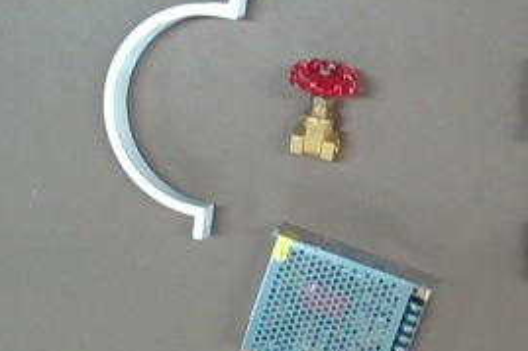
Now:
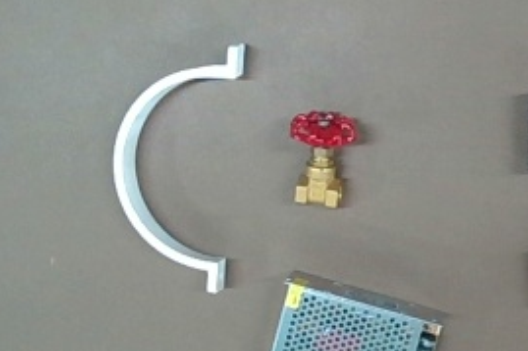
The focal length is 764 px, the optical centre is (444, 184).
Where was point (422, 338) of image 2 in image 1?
[411, 302]
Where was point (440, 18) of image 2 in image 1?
out of view
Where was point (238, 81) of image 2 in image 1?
[239, 21]
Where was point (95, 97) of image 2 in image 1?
[88, 26]
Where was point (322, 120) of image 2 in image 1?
[324, 69]
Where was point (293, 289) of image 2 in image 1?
[281, 241]
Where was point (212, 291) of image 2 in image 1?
[198, 237]
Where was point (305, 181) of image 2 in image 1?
[301, 131]
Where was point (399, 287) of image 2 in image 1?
[390, 248]
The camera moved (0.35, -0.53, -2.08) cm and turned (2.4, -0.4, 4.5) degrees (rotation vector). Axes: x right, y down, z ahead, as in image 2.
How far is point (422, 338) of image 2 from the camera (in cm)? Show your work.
Match in image 1: (411, 302)
Lens distortion: small
Corrected for the turn = (411, 302) rotated by (-2.4, 0.4, -4.5) degrees = (427, 337)
Shift in x = 427 - 422 = 5 px, too small to triangulate
Depth ≈ 61.0 cm
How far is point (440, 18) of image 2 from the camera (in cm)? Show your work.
Match in image 1: out of view, so can't triangulate
Depth ≈ 60.6 cm
